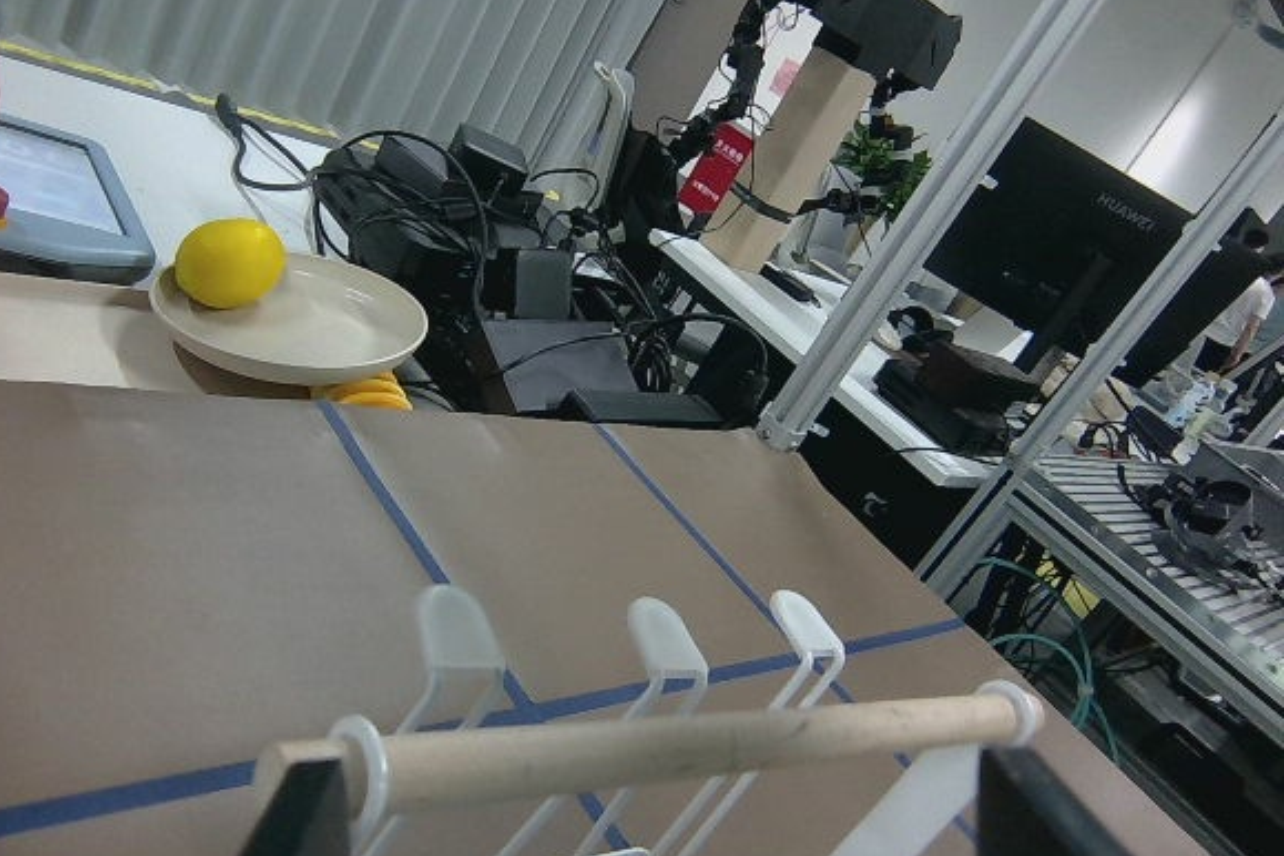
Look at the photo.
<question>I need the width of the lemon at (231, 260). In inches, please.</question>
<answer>roughly 3.1 in</answer>
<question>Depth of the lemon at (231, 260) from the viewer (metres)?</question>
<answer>roughly 0.750 m</answer>
